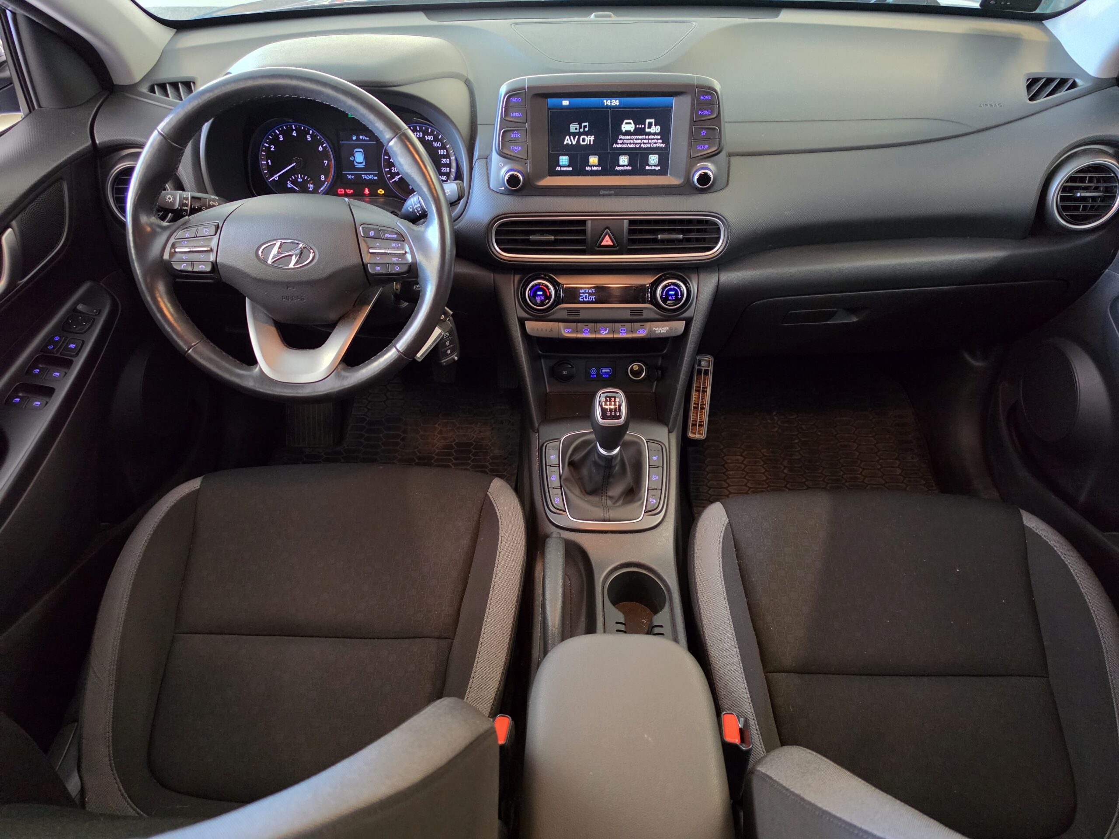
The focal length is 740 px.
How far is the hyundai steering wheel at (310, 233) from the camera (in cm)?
86.2
